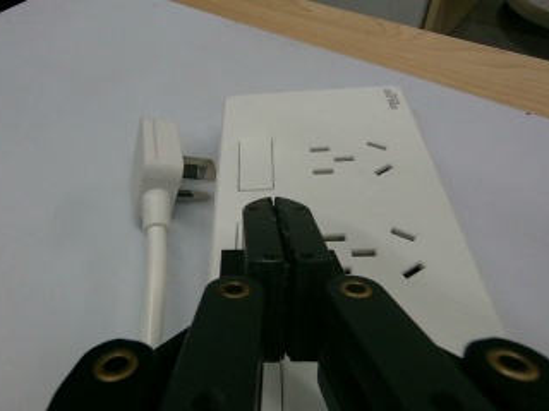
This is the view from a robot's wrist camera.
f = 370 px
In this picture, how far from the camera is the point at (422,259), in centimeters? 12.4 cm.
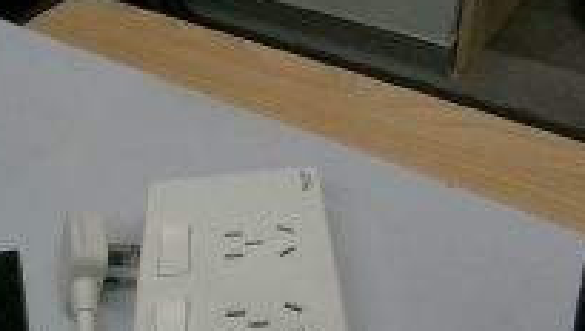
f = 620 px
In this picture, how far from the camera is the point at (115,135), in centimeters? 38.0 cm.
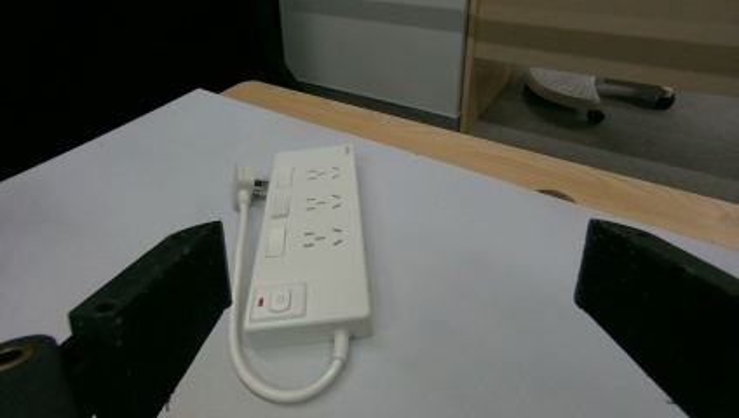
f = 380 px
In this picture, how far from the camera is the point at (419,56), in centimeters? 148.0 cm.
